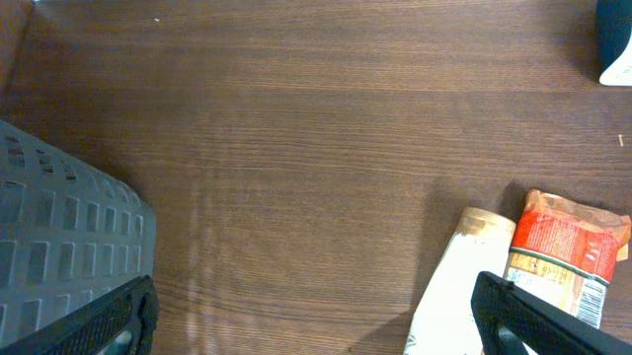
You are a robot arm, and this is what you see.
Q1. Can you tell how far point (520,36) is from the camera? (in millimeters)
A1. ~389mm.

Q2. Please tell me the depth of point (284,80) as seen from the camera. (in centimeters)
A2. ~41.4cm.

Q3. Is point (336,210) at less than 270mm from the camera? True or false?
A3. False.

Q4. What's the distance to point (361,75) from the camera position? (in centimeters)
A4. ~40.2cm.

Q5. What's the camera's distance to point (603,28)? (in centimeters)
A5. ~36.8cm.

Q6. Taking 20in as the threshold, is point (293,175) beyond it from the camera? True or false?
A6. False.

